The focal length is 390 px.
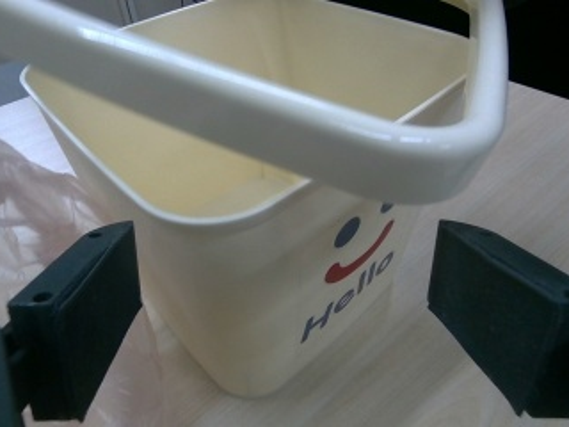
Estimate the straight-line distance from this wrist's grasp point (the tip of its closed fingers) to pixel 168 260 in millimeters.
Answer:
39

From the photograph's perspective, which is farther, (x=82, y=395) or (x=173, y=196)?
(x=173, y=196)

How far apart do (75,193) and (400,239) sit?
0.521 feet

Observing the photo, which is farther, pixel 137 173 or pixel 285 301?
pixel 137 173

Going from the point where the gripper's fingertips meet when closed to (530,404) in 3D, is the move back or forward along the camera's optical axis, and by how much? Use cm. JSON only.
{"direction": "back", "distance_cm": 4.4}

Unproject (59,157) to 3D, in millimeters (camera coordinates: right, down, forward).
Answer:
(-220, -55, 359)

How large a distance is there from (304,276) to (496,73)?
9.1 centimetres

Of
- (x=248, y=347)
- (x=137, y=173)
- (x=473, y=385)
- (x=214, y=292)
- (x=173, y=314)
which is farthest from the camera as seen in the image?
(x=137, y=173)

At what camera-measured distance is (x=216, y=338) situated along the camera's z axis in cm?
15.9

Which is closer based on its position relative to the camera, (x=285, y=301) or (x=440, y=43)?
(x=285, y=301)

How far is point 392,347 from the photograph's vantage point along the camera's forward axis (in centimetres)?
22.7

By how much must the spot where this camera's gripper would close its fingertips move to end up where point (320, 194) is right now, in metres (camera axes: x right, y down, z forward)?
(0.010, -0.013, 0.002)

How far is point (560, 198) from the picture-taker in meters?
0.318

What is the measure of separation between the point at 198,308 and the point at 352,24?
0.167m

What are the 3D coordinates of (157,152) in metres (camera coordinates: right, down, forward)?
(-0.081, -0.039, 0.240)

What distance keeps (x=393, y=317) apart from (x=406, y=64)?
145 millimetres

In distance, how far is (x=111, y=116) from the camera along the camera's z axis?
0.664 feet

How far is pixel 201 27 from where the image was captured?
0.220 metres

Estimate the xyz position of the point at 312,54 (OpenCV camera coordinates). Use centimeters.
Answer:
(1.6, -9.7, 23.8)

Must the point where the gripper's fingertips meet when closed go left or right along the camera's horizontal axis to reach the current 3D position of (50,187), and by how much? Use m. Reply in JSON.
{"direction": "left", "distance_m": 0.085}

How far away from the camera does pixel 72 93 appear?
0.180 meters

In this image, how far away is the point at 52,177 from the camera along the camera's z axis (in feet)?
0.441

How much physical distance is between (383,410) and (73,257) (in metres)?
0.185

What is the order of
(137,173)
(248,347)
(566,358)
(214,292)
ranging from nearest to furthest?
(566,358) → (214,292) → (248,347) → (137,173)

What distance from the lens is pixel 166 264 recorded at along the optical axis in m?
0.120

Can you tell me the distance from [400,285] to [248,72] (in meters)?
0.173

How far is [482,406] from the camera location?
0.206 meters
